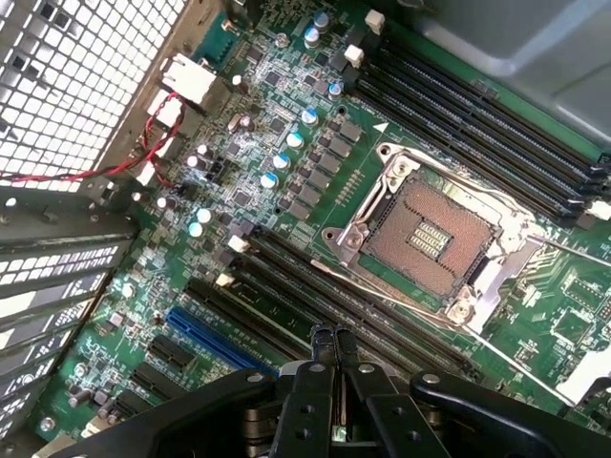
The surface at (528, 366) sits 20.5 centimeters from the camera.
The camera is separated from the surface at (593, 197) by 18.9 centimeters.
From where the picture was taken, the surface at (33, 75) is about 12.5 centimeters away.
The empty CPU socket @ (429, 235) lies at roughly 20.6 centimeters from the camera.
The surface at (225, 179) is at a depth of 21.4 centimeters.
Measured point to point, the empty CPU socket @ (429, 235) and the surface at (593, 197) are 8.2 centimeters apart.
